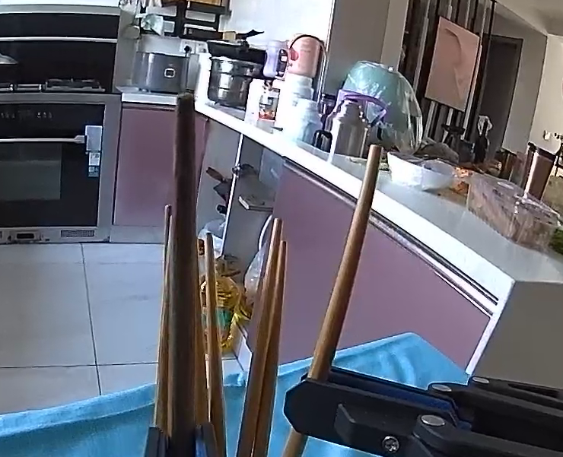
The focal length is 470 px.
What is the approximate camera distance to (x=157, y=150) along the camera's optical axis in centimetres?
221.8

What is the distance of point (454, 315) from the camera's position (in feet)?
2.398

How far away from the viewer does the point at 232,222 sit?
5.788ft

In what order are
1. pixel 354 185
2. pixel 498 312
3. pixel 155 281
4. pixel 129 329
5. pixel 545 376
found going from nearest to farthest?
pixel 498 312
pixel 545 376
pixel 354 185
pixel 129 329
pixel 155 281

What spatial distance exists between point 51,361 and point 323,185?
1024mm

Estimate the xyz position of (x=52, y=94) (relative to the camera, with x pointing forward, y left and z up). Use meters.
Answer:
(1.912, 1.002, 0.658)

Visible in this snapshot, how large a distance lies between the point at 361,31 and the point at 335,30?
0.116 metres

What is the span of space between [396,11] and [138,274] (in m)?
2.647

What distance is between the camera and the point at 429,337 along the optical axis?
780 millimetres

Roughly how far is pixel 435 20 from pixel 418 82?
0.563 meters

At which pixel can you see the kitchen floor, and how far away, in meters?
(20,316), 1.534 meters

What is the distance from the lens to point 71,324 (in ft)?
5.163

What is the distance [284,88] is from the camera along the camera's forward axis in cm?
176.6

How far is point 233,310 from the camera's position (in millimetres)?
1600

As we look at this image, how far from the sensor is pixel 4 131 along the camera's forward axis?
186.9cm

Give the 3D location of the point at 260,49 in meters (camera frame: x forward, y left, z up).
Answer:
(1.962, 0.058, 0.791)

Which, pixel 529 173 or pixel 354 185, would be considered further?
pixel 529 173

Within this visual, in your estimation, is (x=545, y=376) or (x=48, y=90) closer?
(x=545, y=376)
